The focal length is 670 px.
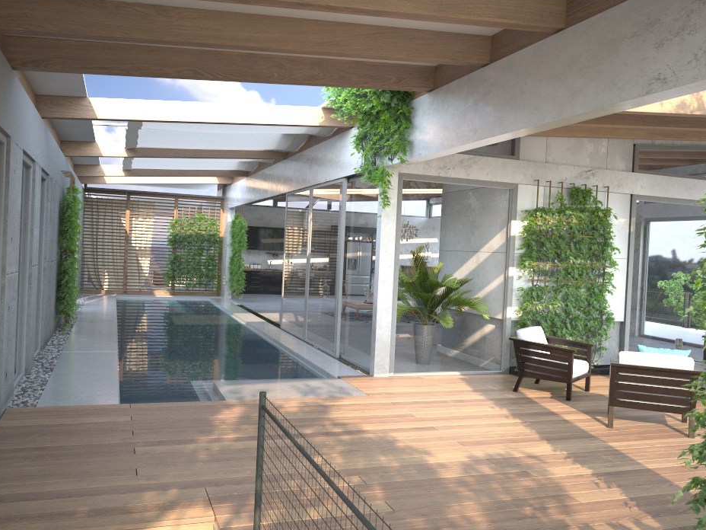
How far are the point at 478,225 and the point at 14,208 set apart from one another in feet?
18.5

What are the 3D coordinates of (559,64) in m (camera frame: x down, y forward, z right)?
(-1.56, 5.22, 1.61)

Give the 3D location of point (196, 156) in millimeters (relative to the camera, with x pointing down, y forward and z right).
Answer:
(-2120, 13246, -3055)

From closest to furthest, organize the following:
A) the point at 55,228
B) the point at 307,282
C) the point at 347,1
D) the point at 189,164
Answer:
the point at 347,1, the point at 55,228, the point at 307,282, the point at 189,164

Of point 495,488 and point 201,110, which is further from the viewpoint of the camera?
point 201,110

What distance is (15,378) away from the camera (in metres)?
7.50

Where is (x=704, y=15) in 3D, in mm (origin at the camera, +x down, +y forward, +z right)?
(-1464, 3916, 2067)

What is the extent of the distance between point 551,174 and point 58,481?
741 cm

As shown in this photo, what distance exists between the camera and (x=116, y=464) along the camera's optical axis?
193 inches

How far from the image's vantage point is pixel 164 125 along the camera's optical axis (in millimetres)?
9998

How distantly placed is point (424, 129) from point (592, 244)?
3534mm

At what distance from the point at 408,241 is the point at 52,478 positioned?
17.7 feet

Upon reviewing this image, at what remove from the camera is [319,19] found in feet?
18.7

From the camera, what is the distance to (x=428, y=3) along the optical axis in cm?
482

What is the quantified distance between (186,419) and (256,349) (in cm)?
492

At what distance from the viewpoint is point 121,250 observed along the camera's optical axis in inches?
823

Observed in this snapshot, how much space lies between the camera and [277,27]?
220 inches

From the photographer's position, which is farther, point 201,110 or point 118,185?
point 118,185

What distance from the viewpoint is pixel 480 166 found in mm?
9116

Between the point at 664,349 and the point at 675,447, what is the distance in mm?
1015

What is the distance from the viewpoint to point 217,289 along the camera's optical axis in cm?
2145

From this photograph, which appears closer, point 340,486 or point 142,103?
point 340,486

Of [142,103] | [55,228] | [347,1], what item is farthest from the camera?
[55,228]
